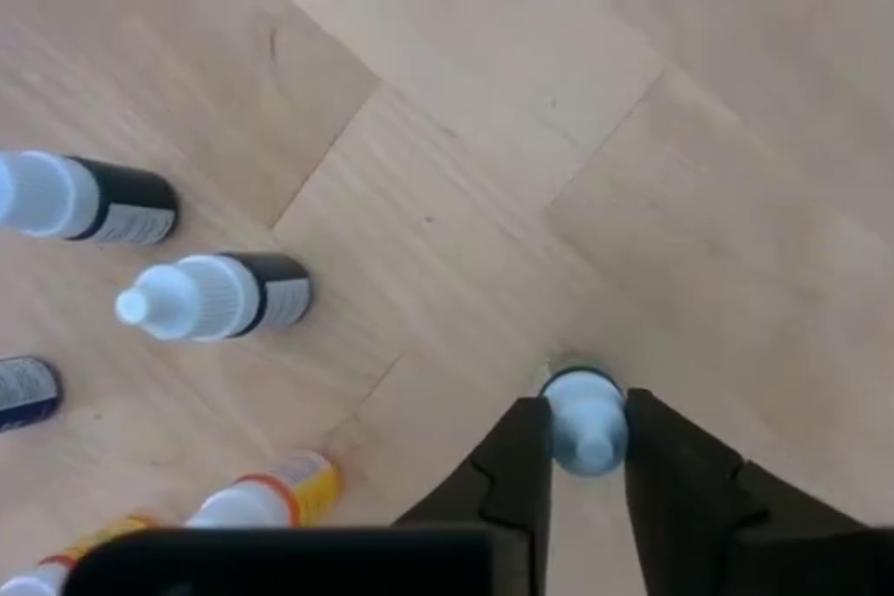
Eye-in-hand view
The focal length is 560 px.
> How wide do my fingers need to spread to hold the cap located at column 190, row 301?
About 0.016 meters.
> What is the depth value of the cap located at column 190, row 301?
About 0.104 meters.
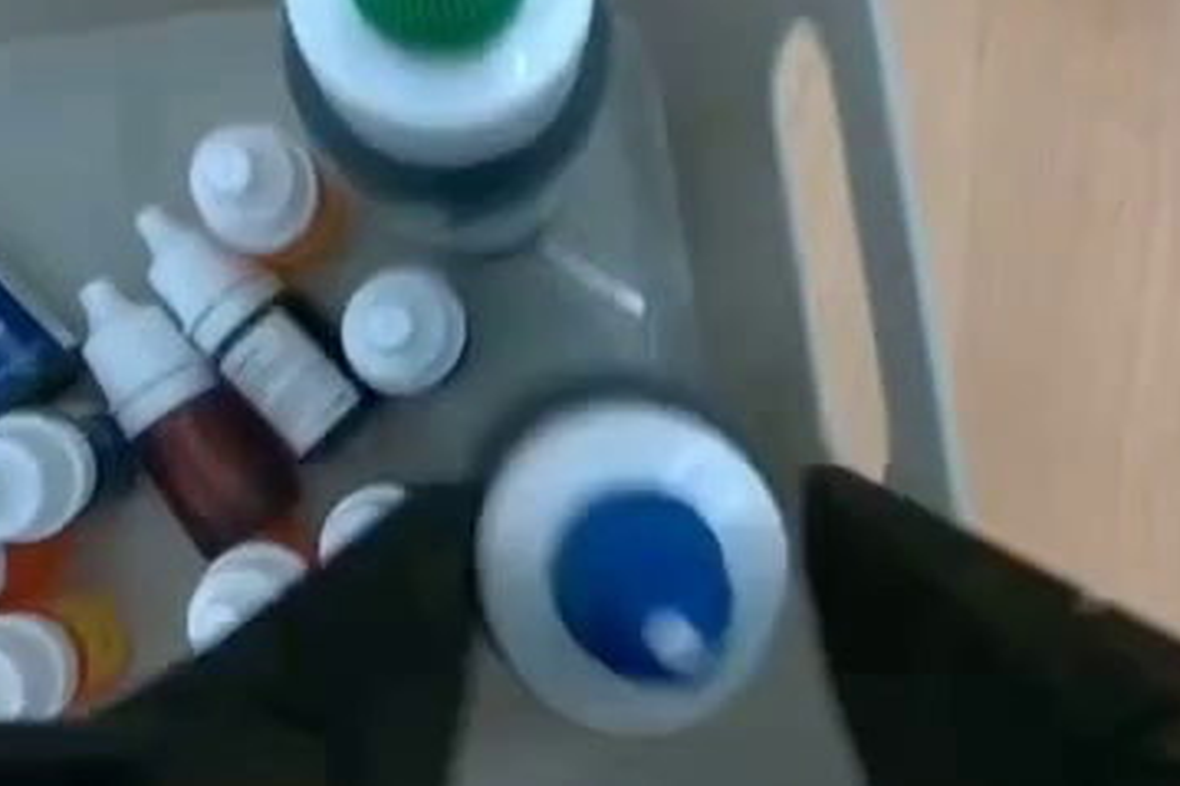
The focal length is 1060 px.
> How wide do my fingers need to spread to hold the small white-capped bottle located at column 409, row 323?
About 0.019 meters.
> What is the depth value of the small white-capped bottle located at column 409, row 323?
About 0.160 meters.
